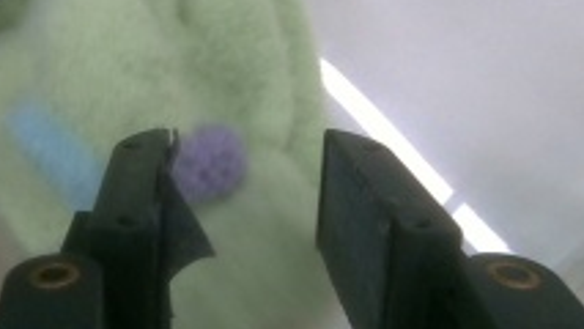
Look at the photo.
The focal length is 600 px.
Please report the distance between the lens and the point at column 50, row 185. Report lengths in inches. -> 4.5
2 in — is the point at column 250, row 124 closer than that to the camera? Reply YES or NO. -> NO.
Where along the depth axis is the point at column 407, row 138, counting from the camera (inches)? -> 6.5
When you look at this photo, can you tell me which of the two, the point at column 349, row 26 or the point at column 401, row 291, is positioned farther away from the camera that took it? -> point at column 349, row 26
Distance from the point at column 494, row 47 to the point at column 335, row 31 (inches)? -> 1.7
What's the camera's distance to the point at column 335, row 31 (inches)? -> 6.9
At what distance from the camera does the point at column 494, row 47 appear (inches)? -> 6.7
